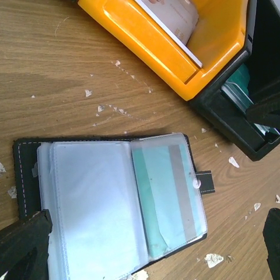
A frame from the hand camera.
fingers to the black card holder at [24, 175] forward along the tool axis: 4.3 cm
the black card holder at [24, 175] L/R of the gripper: left
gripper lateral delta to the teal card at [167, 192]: right 1.0 cm
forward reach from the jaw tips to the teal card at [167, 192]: 8.4 cm
